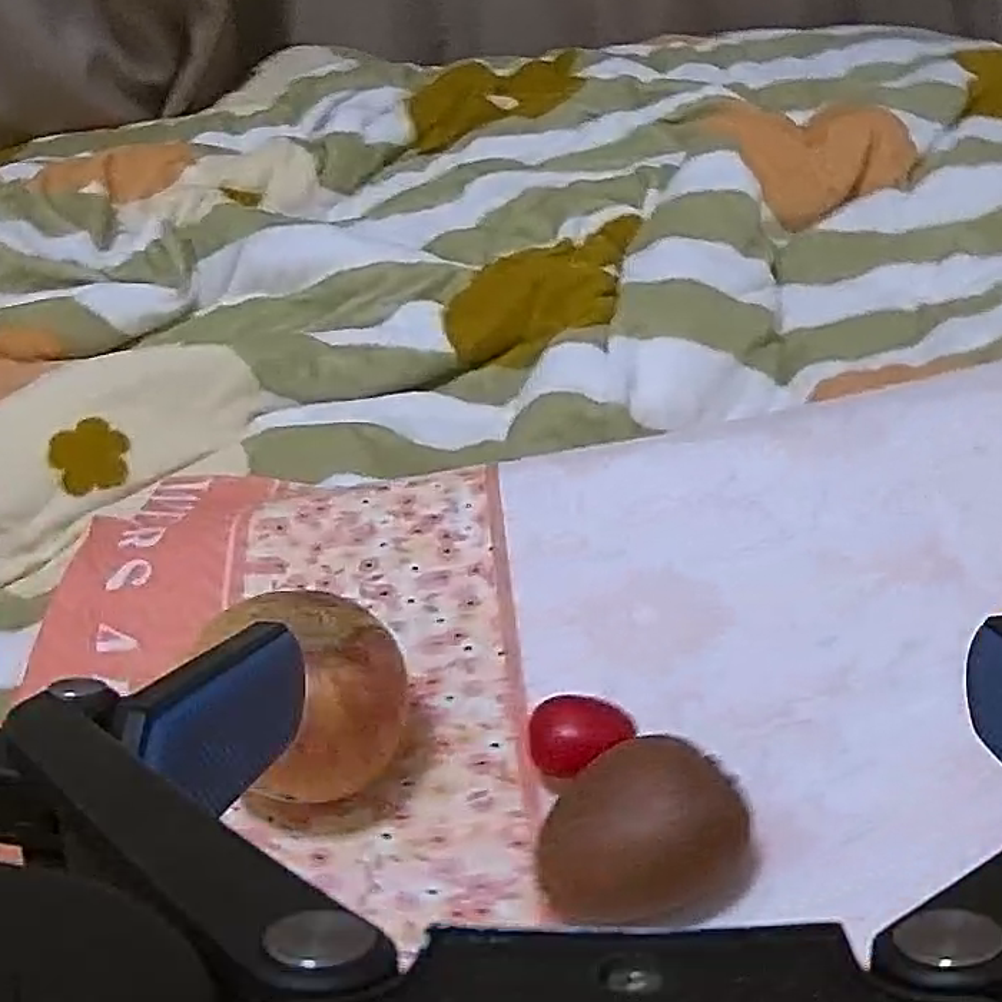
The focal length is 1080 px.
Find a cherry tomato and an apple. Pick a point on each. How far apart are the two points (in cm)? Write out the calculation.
Cherry tomato: pixel (576, 735), depth ≈ 32.0 cm
Apple: pixel (337, 699), depth ≈ 29.7 cm
Difference in the image plane ≈ 7.1 cm
Depth difference = 32.0 - 29.7 = 2.3 cm
Distance = √(difference in the image plane² + depth difference²) = √(7.1² + 2.3²) = 7.5 cm
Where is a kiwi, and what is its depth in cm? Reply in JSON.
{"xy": [644, 828], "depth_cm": 27.9}
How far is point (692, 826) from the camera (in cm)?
27.9
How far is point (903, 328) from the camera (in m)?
0.834
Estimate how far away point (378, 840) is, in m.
0.315
